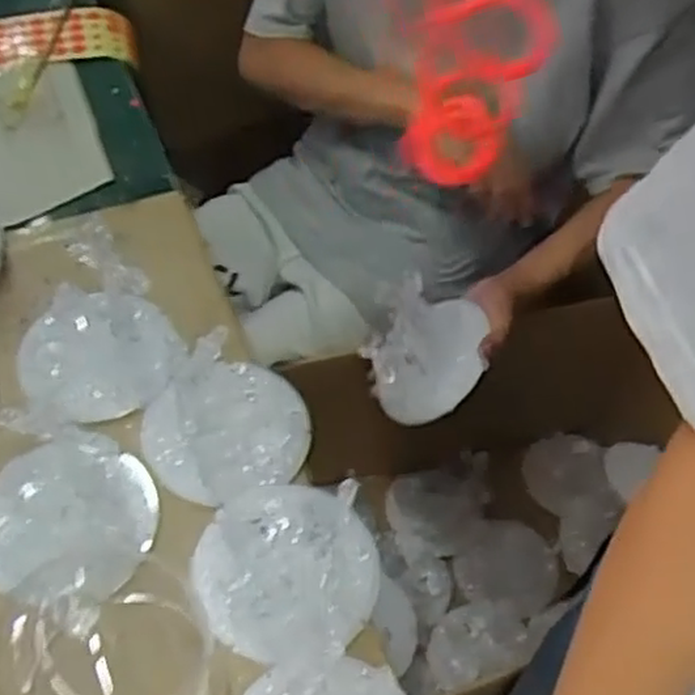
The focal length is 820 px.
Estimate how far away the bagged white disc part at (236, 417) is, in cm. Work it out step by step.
Edges: (169, 384), (291, 481)
True size ≈ 12.3 cm
Apparent size = √((291 − 169)² + (481 − 384)²) = 156 px
Depth = focal length × true size ÷ apparent size = 820 × 12.3 ÷ 156 = 64.7 cm
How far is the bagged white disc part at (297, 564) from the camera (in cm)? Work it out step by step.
Edges: (190, 572), (380, 572)
True size ≈ 13.5 cm
Apparent size = 380 − 190 = 190 px
Depth = focal length × true size ÷ apparent size = 820 × 13.5 ÷ 190 = 58.3 cm
